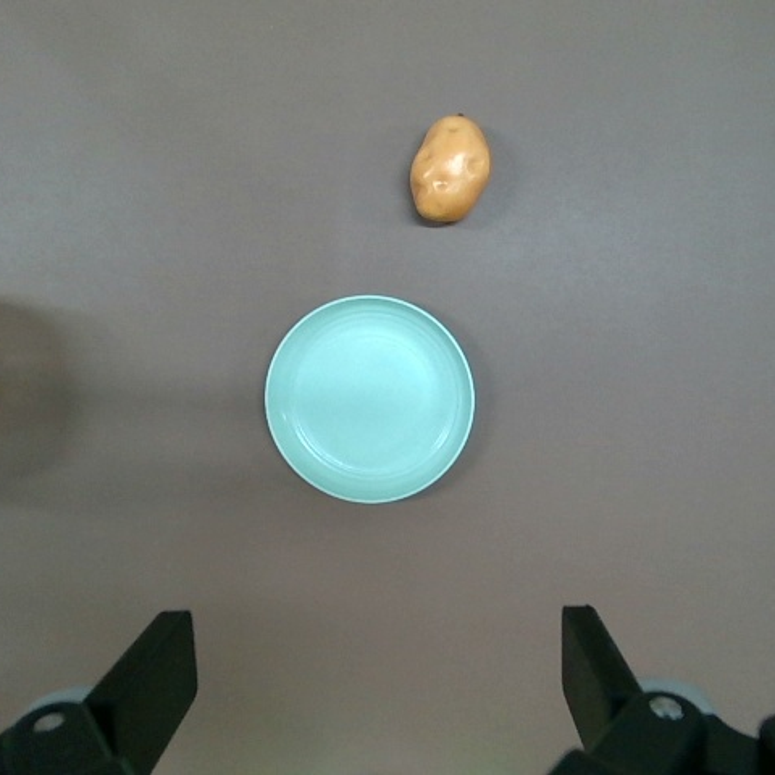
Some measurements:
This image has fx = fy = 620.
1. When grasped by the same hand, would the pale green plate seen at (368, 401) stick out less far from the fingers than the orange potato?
no
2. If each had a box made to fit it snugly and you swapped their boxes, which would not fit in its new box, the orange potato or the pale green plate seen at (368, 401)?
the pale green plate
